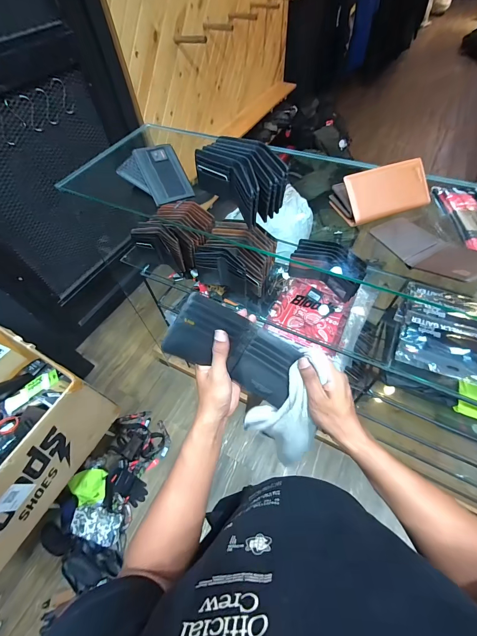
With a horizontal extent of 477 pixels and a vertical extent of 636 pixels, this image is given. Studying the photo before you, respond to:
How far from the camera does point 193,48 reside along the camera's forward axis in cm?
157.1

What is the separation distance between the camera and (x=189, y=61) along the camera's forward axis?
1.575 metres

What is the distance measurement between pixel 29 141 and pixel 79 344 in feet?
3.509

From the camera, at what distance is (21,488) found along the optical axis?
2.593 feet

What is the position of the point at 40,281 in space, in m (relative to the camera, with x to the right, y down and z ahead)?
(-0.974, -0.182, 1.338)

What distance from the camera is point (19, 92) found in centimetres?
102.3

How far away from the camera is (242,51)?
6.459 feet

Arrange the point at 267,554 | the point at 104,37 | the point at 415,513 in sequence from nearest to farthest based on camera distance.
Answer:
1. the point at 267,554
2. the point at 415,513
3. the point at 104,37

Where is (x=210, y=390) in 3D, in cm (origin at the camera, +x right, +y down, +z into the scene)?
(-3.9, 10.1, 37.9)

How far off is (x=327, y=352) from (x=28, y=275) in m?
1.378

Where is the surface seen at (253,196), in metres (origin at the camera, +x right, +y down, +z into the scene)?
(0.029, -0.231, 0.515)

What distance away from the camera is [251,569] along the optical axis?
27.1 cm

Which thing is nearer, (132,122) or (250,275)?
(250,275)

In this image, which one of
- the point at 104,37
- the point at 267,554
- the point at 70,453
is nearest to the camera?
the point at 267,554

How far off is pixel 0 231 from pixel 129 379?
94.9 cm

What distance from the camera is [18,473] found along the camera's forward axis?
76.3cm

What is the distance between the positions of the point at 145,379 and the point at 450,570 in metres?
1.559

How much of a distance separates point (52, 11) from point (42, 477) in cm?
161.7

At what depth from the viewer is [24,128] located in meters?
1.080

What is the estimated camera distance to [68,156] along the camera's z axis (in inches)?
48.99

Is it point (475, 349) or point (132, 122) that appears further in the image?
point (132, 122)

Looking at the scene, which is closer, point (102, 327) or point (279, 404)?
point (279, 404)

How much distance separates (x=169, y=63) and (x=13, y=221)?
1187 millimetres
